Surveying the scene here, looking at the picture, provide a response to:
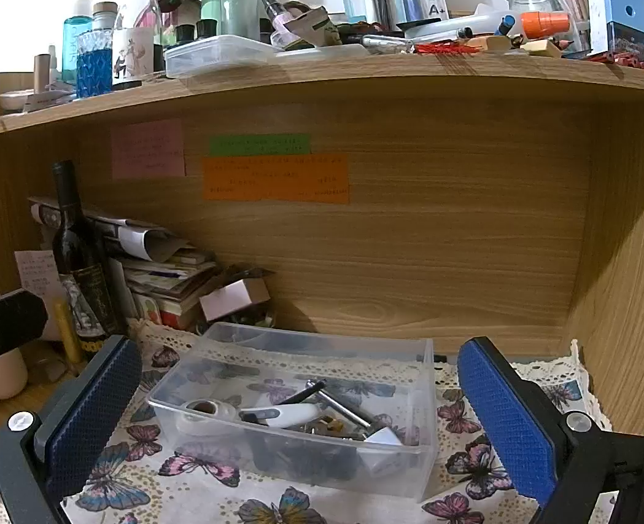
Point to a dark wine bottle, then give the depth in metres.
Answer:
(78, 259), 0.384 metres

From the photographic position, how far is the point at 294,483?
30.4cm

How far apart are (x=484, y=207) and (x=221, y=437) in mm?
386

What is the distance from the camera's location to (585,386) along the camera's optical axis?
327mm

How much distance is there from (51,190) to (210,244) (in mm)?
287

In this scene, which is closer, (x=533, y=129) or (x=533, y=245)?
(x=533, y=129)

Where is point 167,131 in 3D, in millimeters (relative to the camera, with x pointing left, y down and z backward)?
(225, -189, -497)

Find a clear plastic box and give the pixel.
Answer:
(422, 382)

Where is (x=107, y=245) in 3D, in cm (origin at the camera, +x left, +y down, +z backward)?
(28.0, -1.8, -43.9)

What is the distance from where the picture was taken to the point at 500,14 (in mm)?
217

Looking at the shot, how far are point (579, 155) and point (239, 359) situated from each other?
500 mm

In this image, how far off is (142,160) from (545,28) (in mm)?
548

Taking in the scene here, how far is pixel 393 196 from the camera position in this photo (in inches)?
18.10

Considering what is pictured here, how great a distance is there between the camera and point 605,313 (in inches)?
13.06

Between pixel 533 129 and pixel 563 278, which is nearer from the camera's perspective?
pixel 533 129

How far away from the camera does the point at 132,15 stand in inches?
11.13

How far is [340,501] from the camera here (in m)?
0.285

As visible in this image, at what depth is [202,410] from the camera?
13.98 inches
